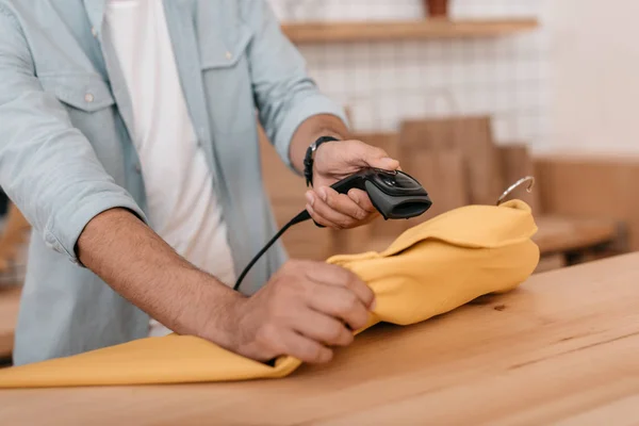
Is the shirt pocket at (228, 79) nearer to the camera than the black cable at (269, 244), or the other way round? The black cable is the nearer one.
Work out how far the shirt pocket at (228, 79) is from the spot at (282, 210). Roughly 0.7 m.
Determine whether the spot at (282, 210) is positioned at a distance of less than 4 m from the camera. Yep.
